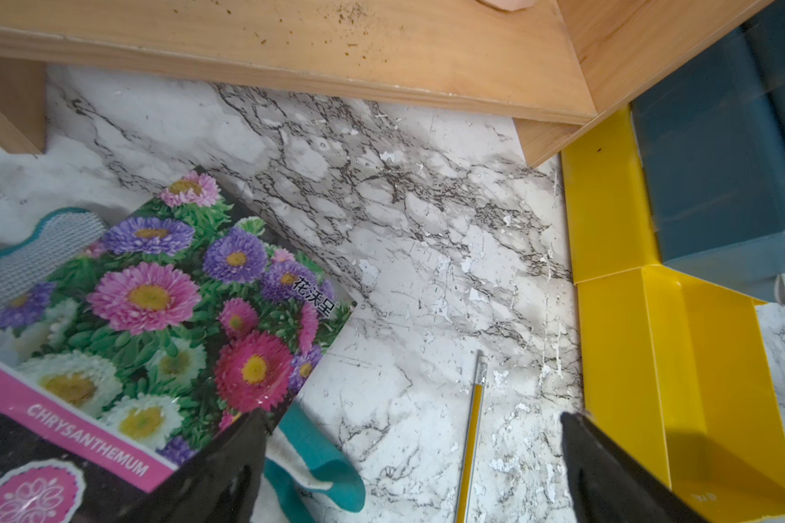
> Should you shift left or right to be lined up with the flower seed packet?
left
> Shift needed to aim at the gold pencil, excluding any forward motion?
right by 4.2 centimetres; down by 10.7 centimetres
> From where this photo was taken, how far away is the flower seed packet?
roughly 14.0 centimetres
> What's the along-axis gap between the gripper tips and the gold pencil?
roughly 7.2 centimetres
